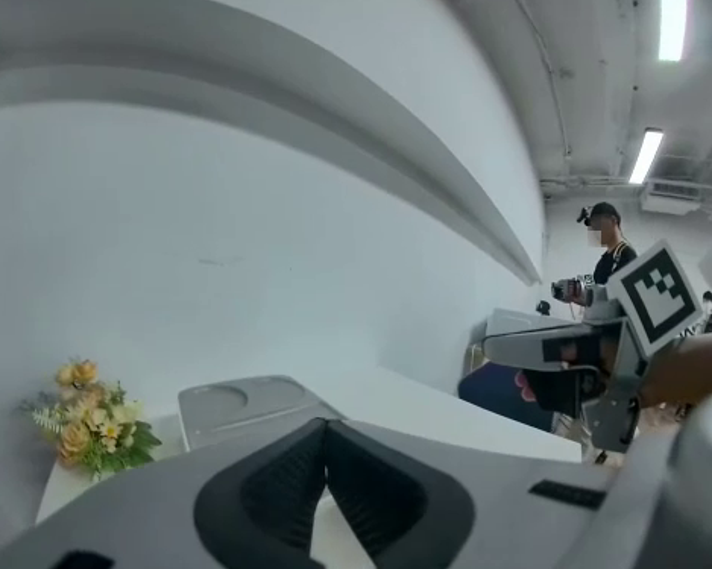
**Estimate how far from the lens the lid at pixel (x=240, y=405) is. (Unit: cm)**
It's roughly 25.6cm from the lens.

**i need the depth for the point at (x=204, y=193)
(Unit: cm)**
That's 36.0cm.

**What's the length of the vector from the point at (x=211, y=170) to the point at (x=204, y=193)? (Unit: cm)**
It comes to 4.9cm.

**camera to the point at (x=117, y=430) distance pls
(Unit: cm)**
15.5cm from the camera.

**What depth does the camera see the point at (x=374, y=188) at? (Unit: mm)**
I'd estimate 672mm.

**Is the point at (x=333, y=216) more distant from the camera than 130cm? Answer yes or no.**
no

